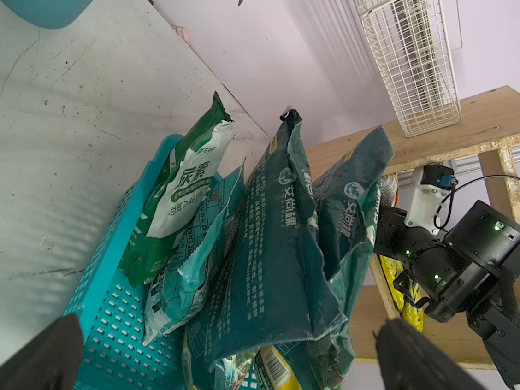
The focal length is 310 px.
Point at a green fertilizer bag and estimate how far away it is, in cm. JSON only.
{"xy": [182, 185], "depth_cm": 29.3}
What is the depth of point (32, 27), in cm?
35.8
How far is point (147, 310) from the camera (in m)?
0.359
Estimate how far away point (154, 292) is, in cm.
35.6
